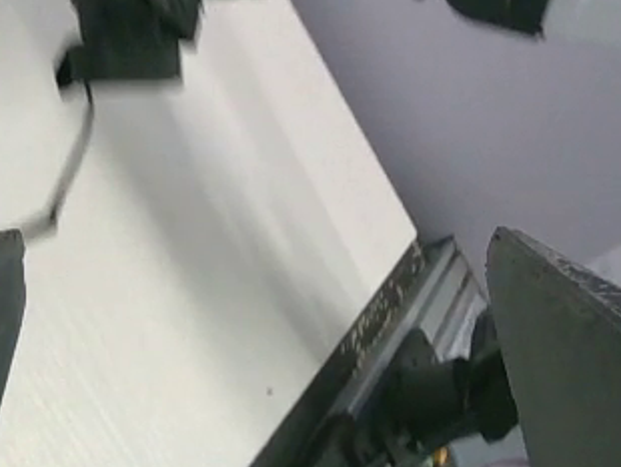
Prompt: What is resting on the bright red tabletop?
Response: The tabletop is white, not red; a dark object with a cable is on it.

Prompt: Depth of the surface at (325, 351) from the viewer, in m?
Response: 0.619 meters

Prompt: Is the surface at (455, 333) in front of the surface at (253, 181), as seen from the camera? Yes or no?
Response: No

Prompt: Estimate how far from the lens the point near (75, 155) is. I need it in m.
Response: 0.460 meters

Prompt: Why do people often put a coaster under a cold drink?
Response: A coaster keeps moisture from the glass from marking the furniture.

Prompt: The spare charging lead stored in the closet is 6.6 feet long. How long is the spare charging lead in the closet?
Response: The spare charging lead is 6.6 feet long.

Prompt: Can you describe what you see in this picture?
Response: A pale tabletop with a dark edge is seen at a tilt, with a blurry black object and a thin cable at the top left, dark equipment beyond the edge, and grey gripper jaws at the left and right sides.

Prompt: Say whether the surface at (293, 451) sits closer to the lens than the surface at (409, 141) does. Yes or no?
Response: Yes

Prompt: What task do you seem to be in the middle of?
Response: It isn't clear, as your gripper is just held over a mostly bare tabletop with nothing between its jaws.

